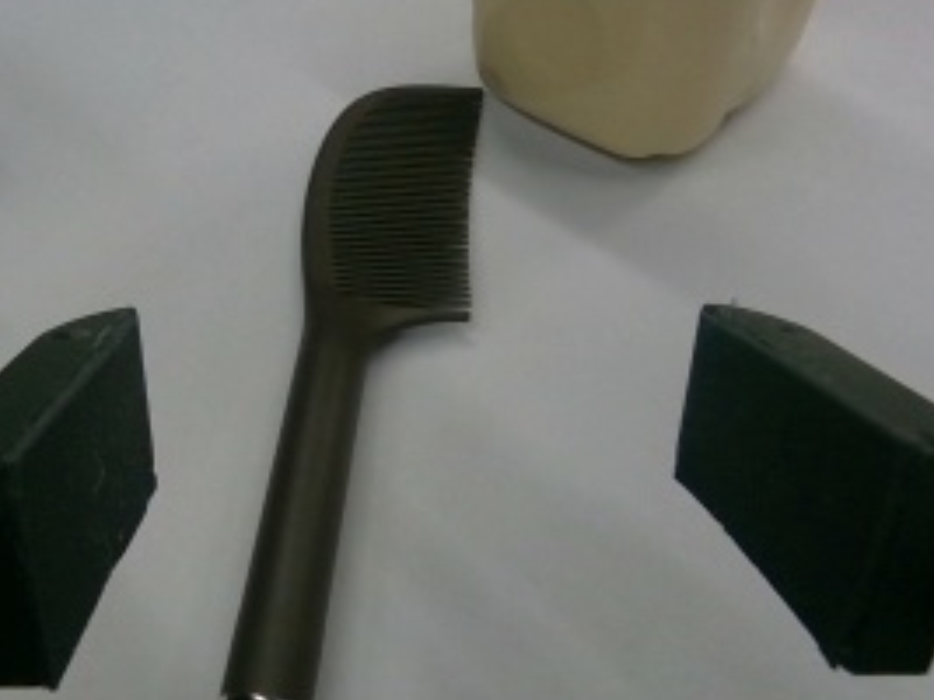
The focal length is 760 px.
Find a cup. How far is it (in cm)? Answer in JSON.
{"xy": [645, 36], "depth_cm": 19.8}
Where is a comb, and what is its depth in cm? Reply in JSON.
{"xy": [348, 386], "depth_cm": 19.0}
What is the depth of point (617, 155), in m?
0.239
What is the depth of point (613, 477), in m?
0.181
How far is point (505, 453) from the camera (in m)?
0.188
